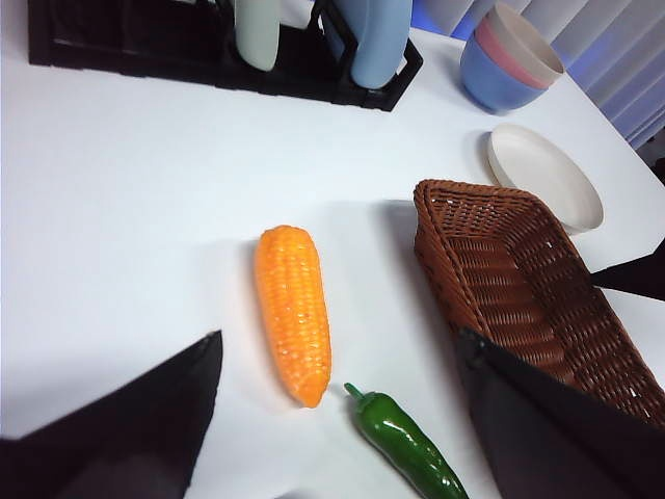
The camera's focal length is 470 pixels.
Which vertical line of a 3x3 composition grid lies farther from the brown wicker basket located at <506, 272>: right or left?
Left.
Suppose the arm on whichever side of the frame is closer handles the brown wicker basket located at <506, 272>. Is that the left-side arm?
No.
